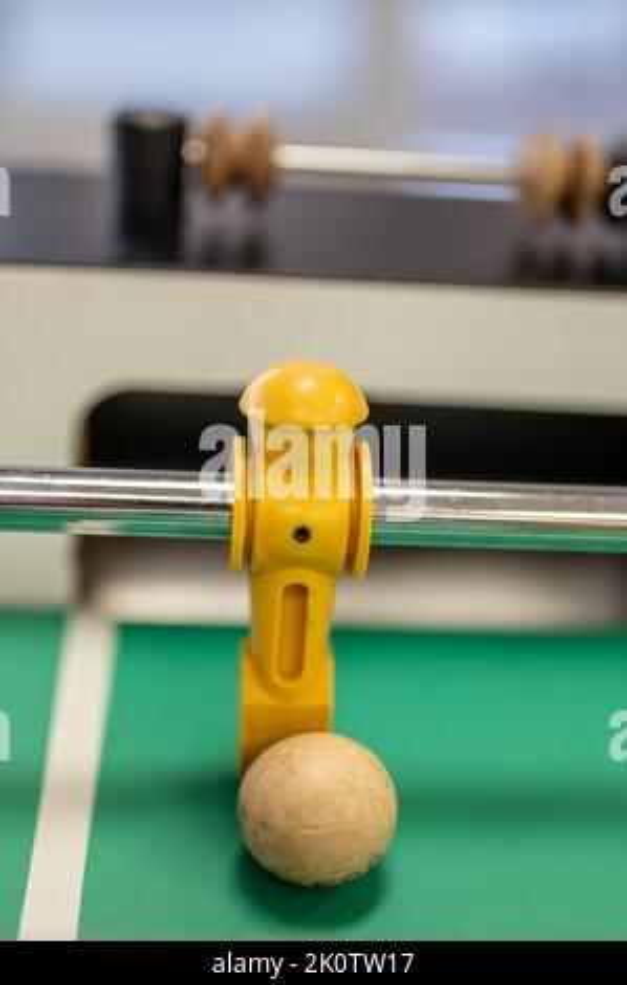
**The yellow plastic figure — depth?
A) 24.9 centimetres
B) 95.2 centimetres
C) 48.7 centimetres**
C) 48.7 centimetres

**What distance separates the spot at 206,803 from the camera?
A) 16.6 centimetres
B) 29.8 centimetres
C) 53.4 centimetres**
C) 53.4 centimetres

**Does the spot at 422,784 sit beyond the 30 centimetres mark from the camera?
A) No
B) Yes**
B) Yes

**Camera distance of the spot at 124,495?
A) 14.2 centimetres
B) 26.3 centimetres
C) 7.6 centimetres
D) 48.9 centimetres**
D) 48.9 centimetres

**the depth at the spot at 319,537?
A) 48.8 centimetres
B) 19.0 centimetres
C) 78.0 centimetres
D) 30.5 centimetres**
A) 48.8 centimetres

